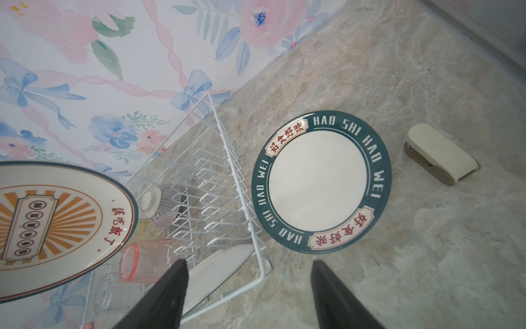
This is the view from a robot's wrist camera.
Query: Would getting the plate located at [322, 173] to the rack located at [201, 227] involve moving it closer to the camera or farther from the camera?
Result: farther
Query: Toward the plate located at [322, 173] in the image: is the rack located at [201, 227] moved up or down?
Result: up
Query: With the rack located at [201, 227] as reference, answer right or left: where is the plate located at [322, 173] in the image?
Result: right
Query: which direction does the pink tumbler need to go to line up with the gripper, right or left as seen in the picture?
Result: right
